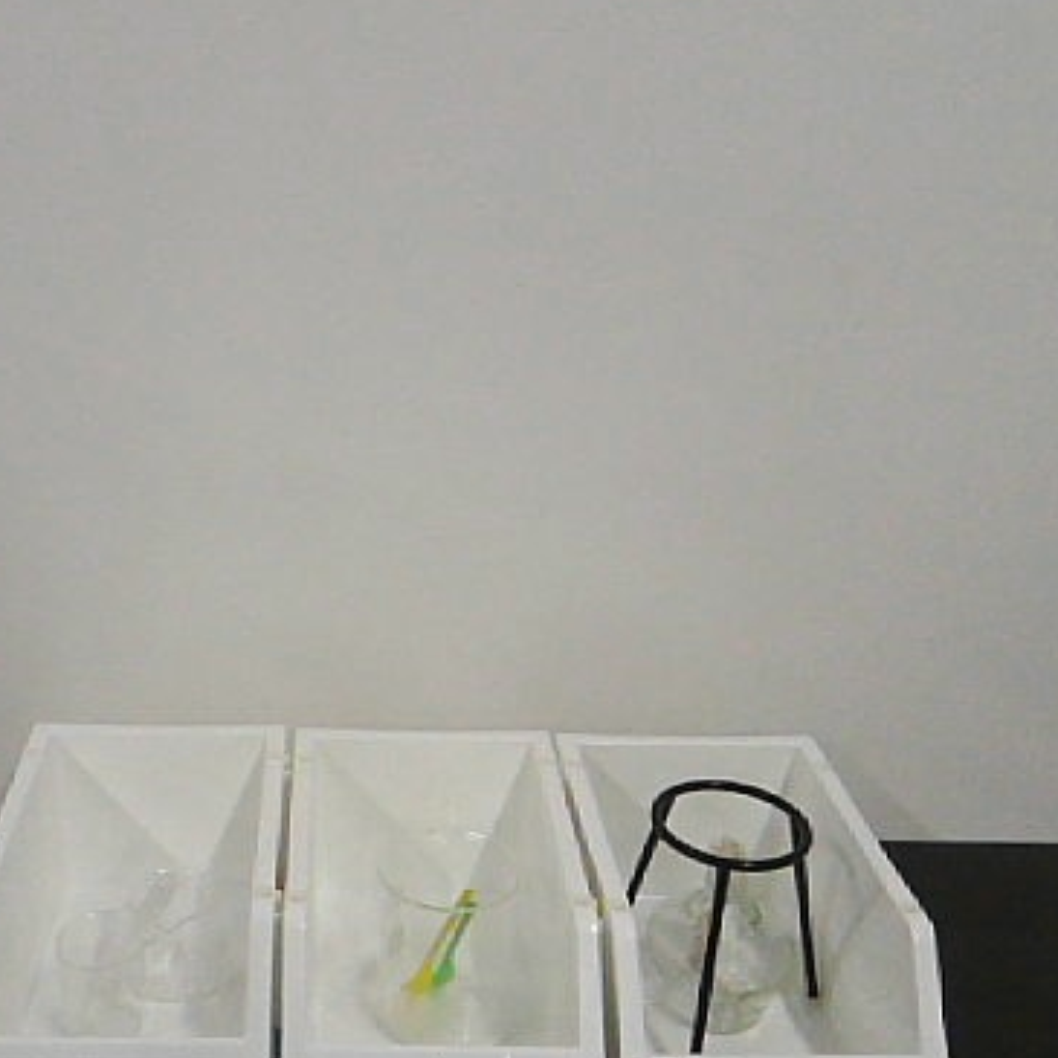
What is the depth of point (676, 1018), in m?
0.790
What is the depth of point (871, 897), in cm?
74.2
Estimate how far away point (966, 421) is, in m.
0.846
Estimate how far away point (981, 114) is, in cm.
77.4
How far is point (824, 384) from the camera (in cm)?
83.9
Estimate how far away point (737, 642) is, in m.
0.898
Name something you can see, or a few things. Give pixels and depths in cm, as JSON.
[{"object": "glassware in left bin", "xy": [114, 975], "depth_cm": 80.4}, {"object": "yellow green droppers", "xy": [439, 963], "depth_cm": 78.7}, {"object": "black wire tripod stand", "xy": [685, 789], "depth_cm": 85.2}, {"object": "glass beaker in middle bin", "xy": [447, 897], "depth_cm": 88.0}]
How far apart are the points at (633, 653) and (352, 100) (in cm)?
37.1
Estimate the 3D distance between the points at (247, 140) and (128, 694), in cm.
34.8
